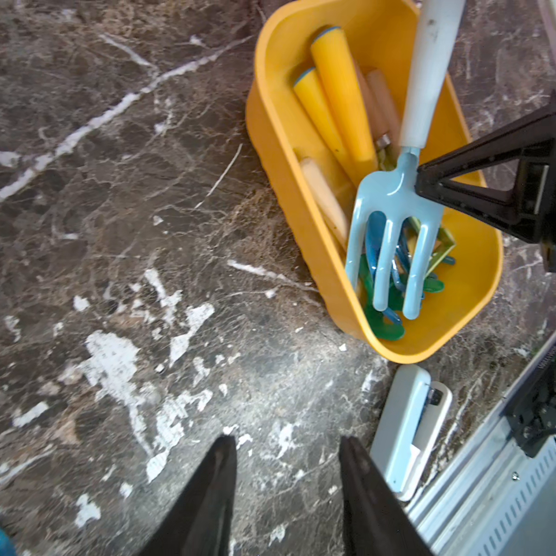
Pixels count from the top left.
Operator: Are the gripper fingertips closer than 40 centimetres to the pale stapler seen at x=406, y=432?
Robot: Yes.
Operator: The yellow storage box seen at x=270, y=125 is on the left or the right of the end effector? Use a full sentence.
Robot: Aligning the TCP with the yellow storage box seen at x=270, y=125 requires a shift to the left.
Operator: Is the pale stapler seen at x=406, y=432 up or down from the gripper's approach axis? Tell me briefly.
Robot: It's down.
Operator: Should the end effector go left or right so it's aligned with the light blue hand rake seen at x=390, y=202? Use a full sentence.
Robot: With respect to the fingers, the light blue hand rake seen at x=390, y=202 is located on the right.
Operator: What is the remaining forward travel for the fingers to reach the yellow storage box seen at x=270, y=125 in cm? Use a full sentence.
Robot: In the pointing direction, the distance still to close between the jaws and the yellow storage box seen at x=270, y=125 is 15.3 centimetres.
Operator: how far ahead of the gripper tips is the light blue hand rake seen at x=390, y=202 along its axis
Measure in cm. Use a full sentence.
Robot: The along-axis distance from the fingertips to the light blue hand rake seen at x=390, y=202 works out to 17.3 centimetres.
